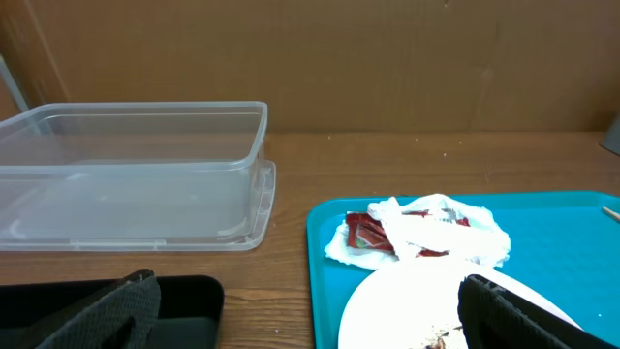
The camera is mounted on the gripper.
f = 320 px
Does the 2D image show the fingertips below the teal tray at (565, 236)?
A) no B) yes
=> B)
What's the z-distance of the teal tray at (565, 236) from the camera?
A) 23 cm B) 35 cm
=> B)
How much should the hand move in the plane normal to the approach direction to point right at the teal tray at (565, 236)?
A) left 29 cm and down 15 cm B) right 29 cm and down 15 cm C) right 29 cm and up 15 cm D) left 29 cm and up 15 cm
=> B)
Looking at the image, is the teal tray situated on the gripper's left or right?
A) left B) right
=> B)
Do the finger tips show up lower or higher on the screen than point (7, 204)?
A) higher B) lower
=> B)
